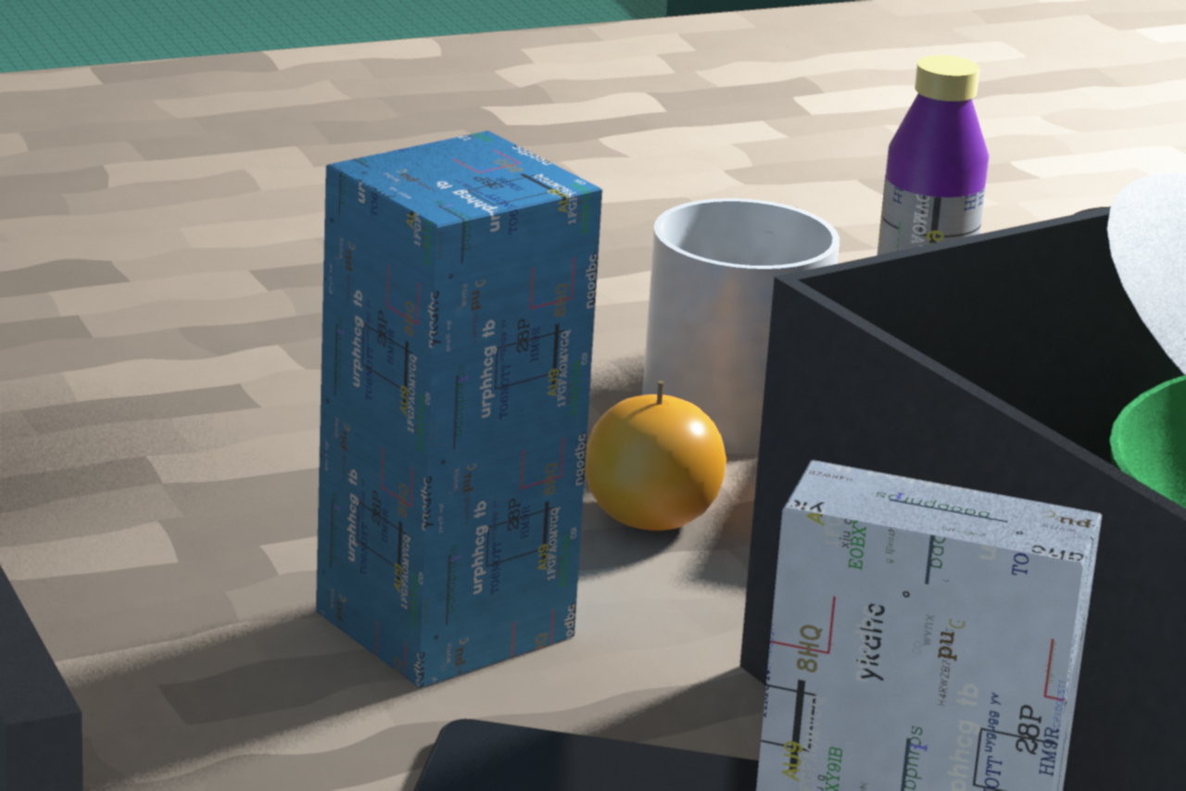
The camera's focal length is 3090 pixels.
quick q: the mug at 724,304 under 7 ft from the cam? yes
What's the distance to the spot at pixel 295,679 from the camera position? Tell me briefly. 4.0 ft or so.
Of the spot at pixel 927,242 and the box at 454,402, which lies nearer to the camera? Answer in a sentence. It's the box at 454,402.
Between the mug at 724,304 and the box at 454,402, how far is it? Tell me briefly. Approximately 0.8 ft.
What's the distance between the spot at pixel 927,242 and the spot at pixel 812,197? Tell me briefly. ~0.7 ft
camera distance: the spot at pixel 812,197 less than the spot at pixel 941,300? no
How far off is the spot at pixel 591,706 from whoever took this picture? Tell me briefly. Looks like 4.0 ft.
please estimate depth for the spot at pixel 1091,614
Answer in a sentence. Its depth is about 3.4 ft.
